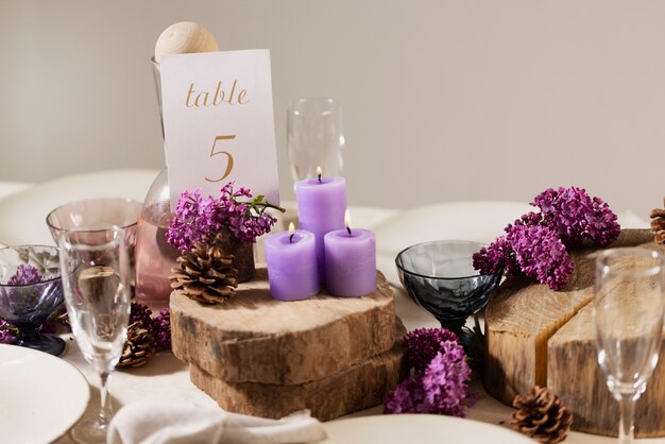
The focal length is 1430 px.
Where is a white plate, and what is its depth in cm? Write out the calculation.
Location: (442, 226)
Opposite edges: (376, 243), (529, 205)
Apparent span = sqrt((529 - 376)^2 + (243 - 205)^2) = 158 px
Actual span ≈ 20.1 cm
Distance = focal length * actual span / apparent span = 1430 * 20.1 / 158 = 181.9 cm
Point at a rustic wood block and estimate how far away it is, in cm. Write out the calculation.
Location: (282, 334)
Opposite edges: (171, 338), (394, 327)
Apparent span = sqrt((394 - 171)^2 + (338 - 327)^2) = 223 px
Actual span ≈ 21.1 cm
Distance = focal length * actual span / apparent span = 1430 * 21.1 / 223 = 135.3 cm
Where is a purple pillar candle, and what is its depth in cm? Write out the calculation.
Location: (321, 209)
Opposite edges: (320, 173), (321, 279)
Apparent span = sqrt((321 - 320)^2 + (279 - 173)^2) = 106 px
Actual span ≈ 10.8 cm
Distance = focal length * actual span / apparent span = 1430 * 10.8 / 106 = 145.7 cm
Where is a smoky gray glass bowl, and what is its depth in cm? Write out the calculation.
Location: (445, 279)
Opposite edges: (404, 250), (481, 307)
Apparent span = sqrt((481 - 404)^2 + (307 - 250)^2) = 96 px
Actual span ≈ 9.8 cm
Distance = focal length * actual span / apparent span = 1430 * 9.8 / 96 = 146.0 cm
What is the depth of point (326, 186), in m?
1.454
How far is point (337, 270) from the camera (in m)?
1.404
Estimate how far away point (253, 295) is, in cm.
142.7
